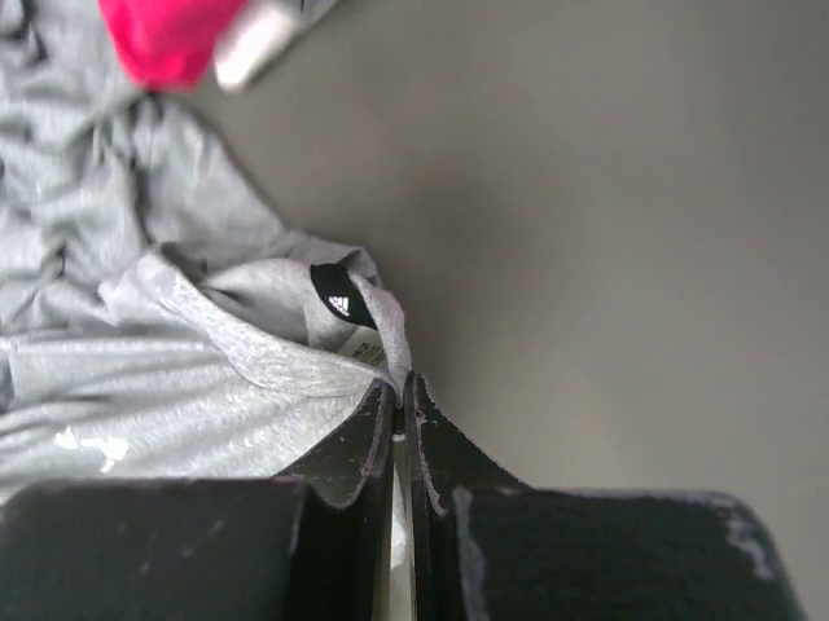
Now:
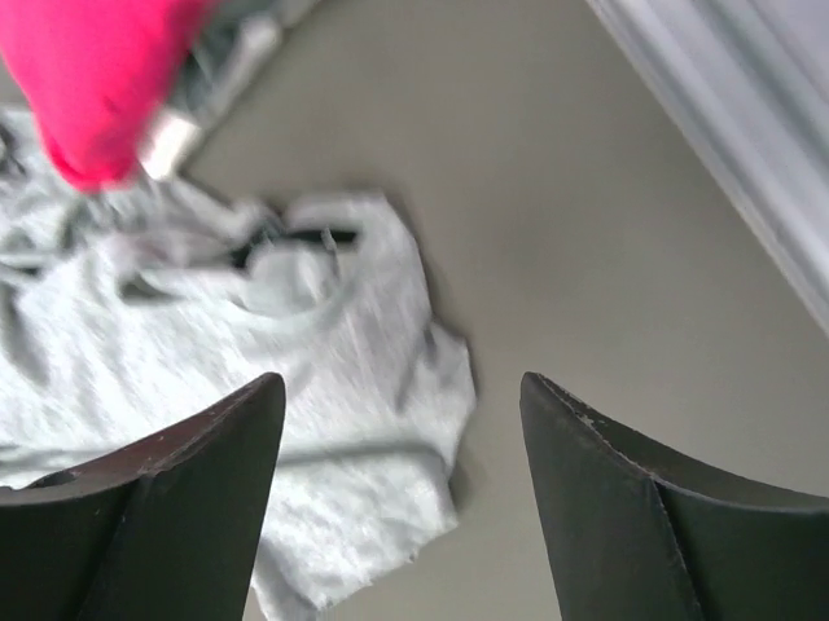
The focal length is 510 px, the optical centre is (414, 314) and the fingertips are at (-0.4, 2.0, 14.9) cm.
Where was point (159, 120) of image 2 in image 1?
[252, 10]
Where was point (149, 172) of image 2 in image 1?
[220, 77]
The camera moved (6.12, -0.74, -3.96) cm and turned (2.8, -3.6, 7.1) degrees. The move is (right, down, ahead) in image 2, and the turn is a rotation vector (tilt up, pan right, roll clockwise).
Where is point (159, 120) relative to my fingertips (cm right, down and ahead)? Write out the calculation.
In image 1: (252, 10)
Lens distortion: small
With the camera's turn undone = (252, 10) rotated by (-2.8, 3.6, -7.1) degrees = (257, 67)
Shift in x = 257 − 159 = 98 px
Pixels from centre = 257 − 414 = -157 px
Depth = (focal length × move right − pixels from centre × move ahead) / shift = (510 × 6.12 − (-157) × (-3.96)) / 98 = (3121.2 − 621.72) / 98 = 2499.48 / 98 = 25.5 cm
Right of the camera ≈ -12.9 cm
Down from the camera ≈ -9.8 cm
Offset = (right, down, depth) − fingertips = (-12.9, -9.8, 25.5) − (-0.4, 2.0, 14.9) = (-12.5, -11.8, 10.6) cm
If I closed now, would that point be between the fingertips? no
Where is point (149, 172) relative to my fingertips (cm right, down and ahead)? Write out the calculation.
In image 1: (220, 77)
Lens distortion: small
With the camera's turn undone = (220, 77) rotated by (-2.8, 3.6, -7.1) degrees = (234, 134)
Shift in x = 234 − 149 = 85 px
Pixels from centre = 234 − 414 = -180 px
Depth = (focal length × move right − pixels from centre × move ahead) / shift = (510 × 6.12 − (-180) × (-3.96)) / 85 = (3121.2 − 712.8) / 85 = 2408.4 / 85 = 28.3 cm
Right of the camera ≈ -14.8 cm
Down from the camera ≈ -8.0 cm
Offset = (right, down, depth) − fingertips = (-14.8, -8.0, 28.3) − (-0.4, 2.0, 14.9) = (-14.4, -10.0, 13.4) cm
If I closed now, would that point be between the fingertips? no
